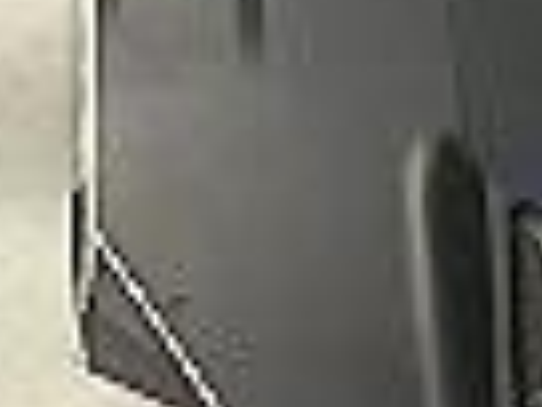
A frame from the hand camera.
[request] How do the spot at pixel column 354, row 299 and the spot at pixel column 35, row 275 compare, which is closer to the camera?
Options: the spot at pixel column 35, row 275 | the spot at pixel column 354, row 299
[reply] the spot at pixel column 354, row 299
[request] Judging from the image, how far is the spot at pixel column 99, row 99 from the spot at pixel column 322, row 139?
Options: 10.3 inches | 5.2 inches | 3.7 inches | 7.3 inches
[reply] 5.2 inches
[request] Estimate the real-world distance between the spot at pixel column 163, row 251 and the spot at pixel column 458, row 371.
Options: 11.2 inches | 7.2 inches
[reply] 7.2 inches
[request] Give me the depth of the spot at pixel column 354, row 155.
Options: 17.4 inches | 34.7 inches | 8.7 inches | 4.4 inches
[reply] 17.4 inches
